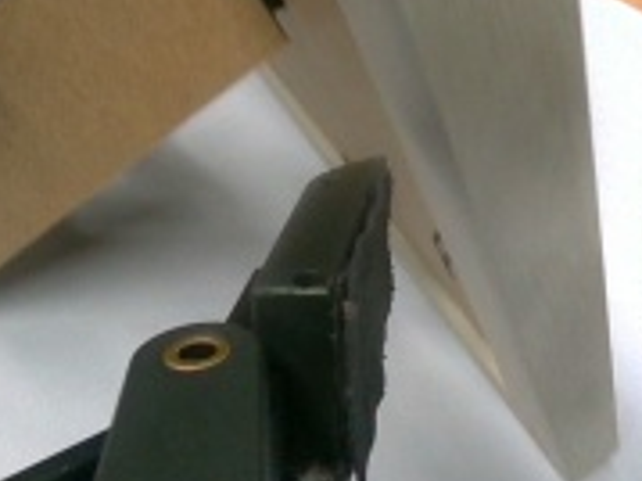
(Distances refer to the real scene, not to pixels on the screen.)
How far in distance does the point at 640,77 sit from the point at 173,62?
0.229m

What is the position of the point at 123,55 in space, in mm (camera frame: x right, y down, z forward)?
(-47, -46, 199)

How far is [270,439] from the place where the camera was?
0.063m

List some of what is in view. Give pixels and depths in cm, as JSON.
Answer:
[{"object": "leg", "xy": [34, 102], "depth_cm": 20.9}]

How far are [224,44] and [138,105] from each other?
1.09 inches

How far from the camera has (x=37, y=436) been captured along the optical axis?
23.5 centimetres

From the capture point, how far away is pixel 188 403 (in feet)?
0.215

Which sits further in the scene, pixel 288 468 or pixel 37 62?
pixel 37 62

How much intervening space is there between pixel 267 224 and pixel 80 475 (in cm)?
21.3

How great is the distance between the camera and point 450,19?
0.073 meters

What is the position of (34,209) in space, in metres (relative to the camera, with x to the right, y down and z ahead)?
(-0.075, -0.009, 0.224)

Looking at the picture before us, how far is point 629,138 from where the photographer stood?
0.307 metres

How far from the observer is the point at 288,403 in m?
0.077

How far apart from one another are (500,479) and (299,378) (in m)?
0.160

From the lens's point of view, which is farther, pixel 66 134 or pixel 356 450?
pixel 66 134

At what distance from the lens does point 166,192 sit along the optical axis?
29.5 cm

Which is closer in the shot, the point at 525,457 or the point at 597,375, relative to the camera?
the point at 597,375

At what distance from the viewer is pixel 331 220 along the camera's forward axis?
3.41 inches
